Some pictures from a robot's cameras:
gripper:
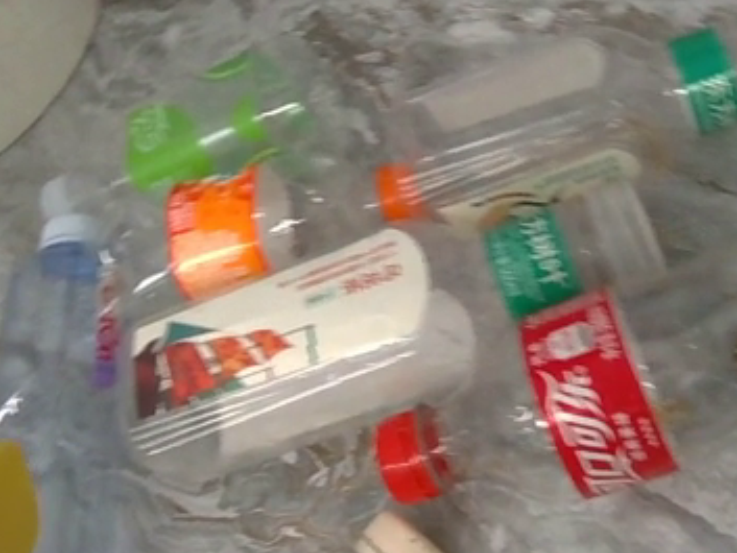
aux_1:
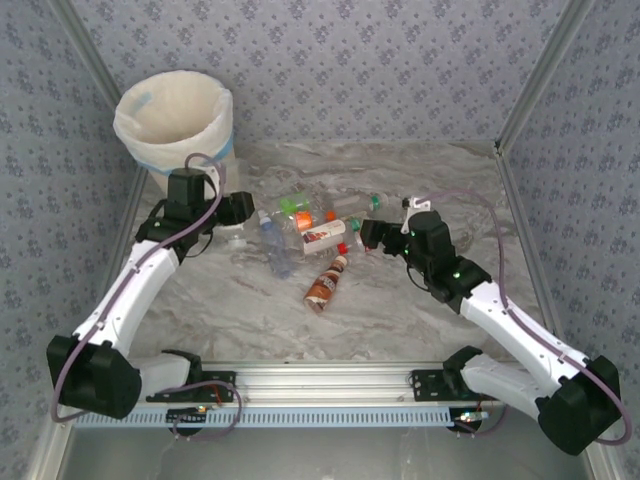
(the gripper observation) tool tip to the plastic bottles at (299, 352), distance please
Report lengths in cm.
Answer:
Roughly 19.8 centimetres.
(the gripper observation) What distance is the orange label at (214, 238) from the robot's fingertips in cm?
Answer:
roughly 27.0 centimetres
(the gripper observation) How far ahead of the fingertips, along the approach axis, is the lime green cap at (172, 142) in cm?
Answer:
About 27.9 centimetres, forward only.
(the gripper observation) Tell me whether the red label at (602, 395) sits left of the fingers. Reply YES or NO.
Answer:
NO
